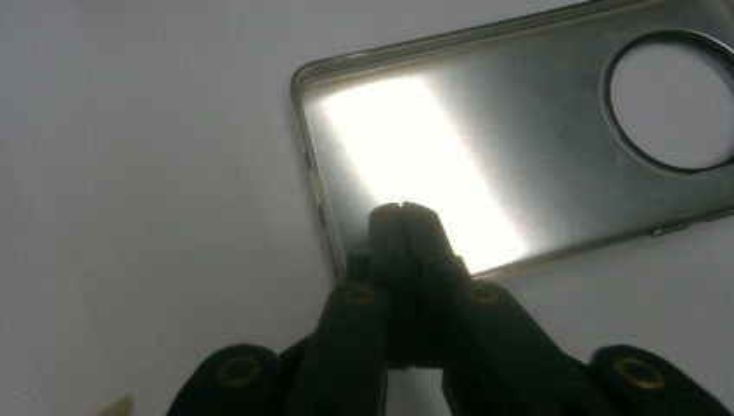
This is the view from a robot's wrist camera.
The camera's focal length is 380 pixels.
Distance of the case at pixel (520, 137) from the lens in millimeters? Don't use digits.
one hundred twenty-four millimetres
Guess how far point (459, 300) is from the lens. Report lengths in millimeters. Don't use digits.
sixty-five millimetres
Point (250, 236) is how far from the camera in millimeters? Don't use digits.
one hundred fourteen millimetres
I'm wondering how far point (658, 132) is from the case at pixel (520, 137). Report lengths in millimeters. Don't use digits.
forty-eight millimetres
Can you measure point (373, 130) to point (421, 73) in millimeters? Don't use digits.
twenty-seven millimetres
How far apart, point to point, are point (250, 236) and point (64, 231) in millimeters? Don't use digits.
fifty-six millimetres
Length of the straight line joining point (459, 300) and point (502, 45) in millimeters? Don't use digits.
one hundred three millimetres
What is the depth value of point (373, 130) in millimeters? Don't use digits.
one hundred twenty-two millimetres
